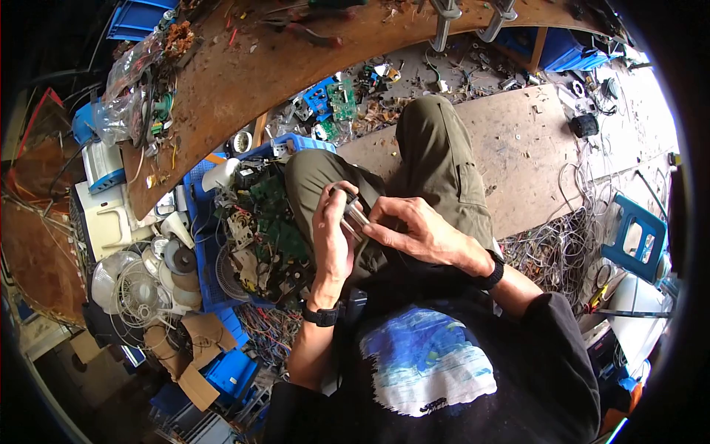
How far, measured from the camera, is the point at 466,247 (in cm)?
26.5

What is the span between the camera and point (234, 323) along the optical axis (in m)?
1.484

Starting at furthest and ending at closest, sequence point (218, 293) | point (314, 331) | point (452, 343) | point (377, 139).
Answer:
point (218, 293)
point (377, 139)
point (314, 331)
point (452, 343)

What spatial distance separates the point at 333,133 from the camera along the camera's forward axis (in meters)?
0.979

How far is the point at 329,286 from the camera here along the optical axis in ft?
1.012

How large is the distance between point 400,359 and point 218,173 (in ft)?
2.532

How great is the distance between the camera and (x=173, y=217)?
0.896 meters

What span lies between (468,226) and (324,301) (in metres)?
0.277

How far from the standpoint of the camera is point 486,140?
2.466 feet

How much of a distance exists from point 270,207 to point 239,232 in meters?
0.126

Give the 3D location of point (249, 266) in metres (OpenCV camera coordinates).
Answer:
(-0.273, 0.134, 0.640)

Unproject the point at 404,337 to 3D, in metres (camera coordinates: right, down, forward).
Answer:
(0.090, 0.161, 0.279)

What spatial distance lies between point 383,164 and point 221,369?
2.027m

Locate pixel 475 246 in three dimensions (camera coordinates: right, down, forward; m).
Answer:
(0.187, 0.033, 0.272)

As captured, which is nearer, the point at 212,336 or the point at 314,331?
the point at 314,331

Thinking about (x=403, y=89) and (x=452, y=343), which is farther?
(x=403, y=89)

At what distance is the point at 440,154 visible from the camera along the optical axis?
37.6 cm

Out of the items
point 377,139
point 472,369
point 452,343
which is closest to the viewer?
point 472,369

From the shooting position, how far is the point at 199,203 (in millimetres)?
1028

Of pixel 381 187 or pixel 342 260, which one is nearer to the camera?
pixel 342 260

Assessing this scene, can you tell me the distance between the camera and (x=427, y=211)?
0.258 m

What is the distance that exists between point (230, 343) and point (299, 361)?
1.254 metres

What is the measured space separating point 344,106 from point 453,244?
2.813 ft
